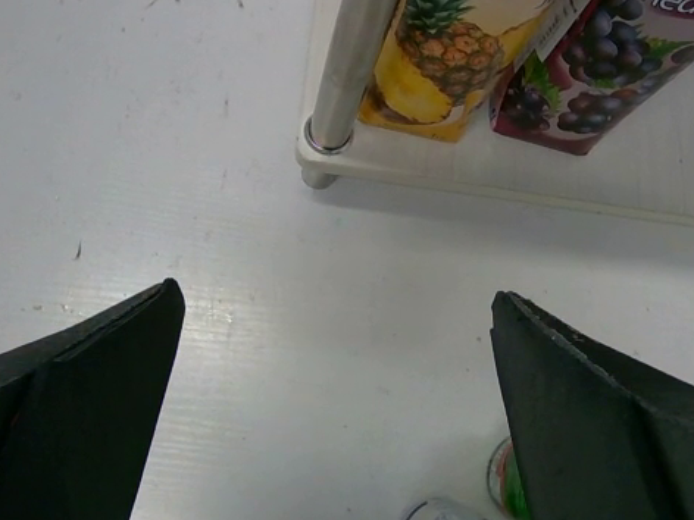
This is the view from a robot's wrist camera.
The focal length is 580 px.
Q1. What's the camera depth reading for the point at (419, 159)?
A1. Depth: 361 mm.

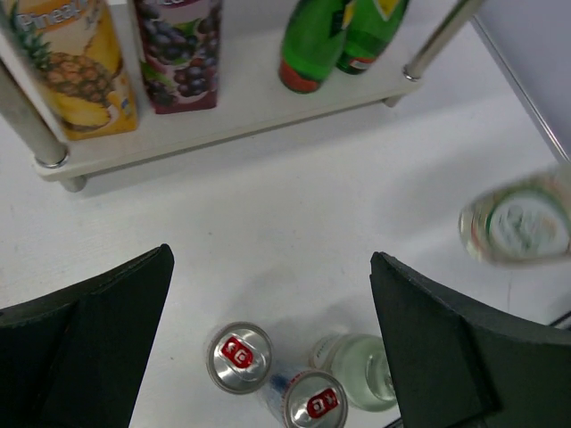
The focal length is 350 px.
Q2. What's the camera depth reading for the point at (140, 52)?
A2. Depth: 304 mm.

